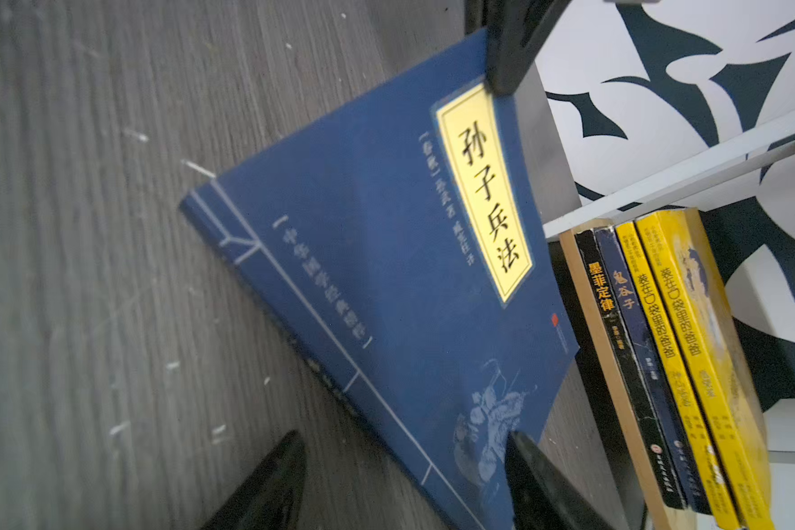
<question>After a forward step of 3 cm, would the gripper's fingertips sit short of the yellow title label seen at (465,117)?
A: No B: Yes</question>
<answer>B: Yes</answer>
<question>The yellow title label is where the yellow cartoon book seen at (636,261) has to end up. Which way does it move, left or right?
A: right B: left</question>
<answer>B: left</answer>
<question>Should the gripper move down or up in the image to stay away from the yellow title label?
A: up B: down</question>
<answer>B: down</answer>
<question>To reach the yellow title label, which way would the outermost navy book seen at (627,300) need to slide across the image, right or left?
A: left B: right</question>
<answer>A: left</answer>
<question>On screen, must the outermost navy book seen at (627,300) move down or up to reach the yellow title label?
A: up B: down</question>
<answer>A: up</answer>
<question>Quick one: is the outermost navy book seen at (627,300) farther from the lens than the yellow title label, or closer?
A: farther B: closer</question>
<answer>A: farther</answer>
